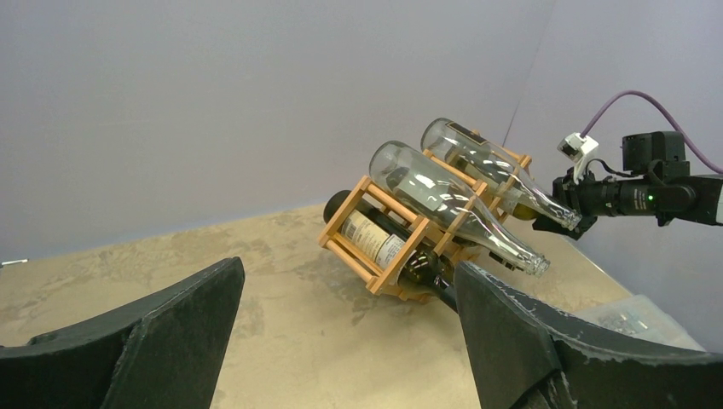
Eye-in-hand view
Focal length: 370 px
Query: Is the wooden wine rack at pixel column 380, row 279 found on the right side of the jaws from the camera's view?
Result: Yes
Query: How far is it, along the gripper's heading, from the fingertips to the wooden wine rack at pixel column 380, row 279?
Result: Roughly 17.6 cm ahead of the tips.
